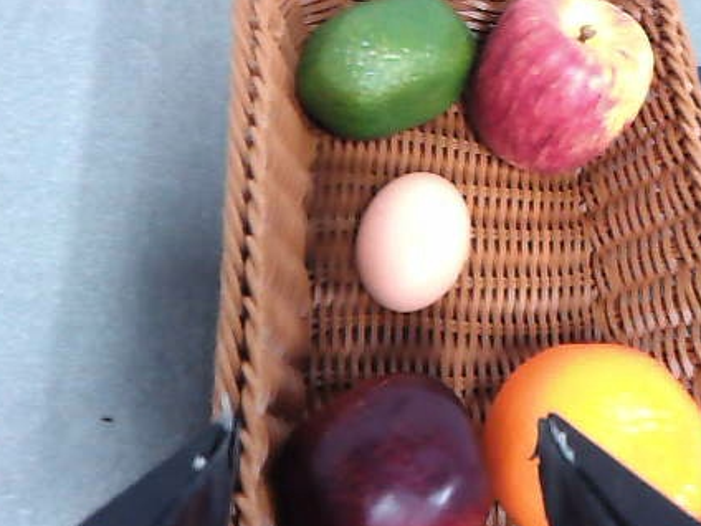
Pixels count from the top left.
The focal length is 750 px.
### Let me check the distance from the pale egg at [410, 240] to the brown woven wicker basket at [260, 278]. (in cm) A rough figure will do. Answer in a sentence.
The vector from the pale egg at [410, 240] to the brown woven wicker basket at [260, 278] has a length of 6 cm.

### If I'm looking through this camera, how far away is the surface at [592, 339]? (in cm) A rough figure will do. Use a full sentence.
The distance between the camera and the surface at [592, 339] comes out to 32 cm.

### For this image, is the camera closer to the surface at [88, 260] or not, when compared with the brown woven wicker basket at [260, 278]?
Nope

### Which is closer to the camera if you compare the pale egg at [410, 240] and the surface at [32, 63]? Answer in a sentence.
Looking at the pale egg at [410, 240] and the surface at [32, 63], what sits nearer the lens is the pale egg at [410, 240].

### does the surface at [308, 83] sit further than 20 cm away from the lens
Yep

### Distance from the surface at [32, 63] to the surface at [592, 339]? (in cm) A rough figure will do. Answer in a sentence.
Between the surface at [592, 339] and the surface at [32, 63], the distance is 27 cm.

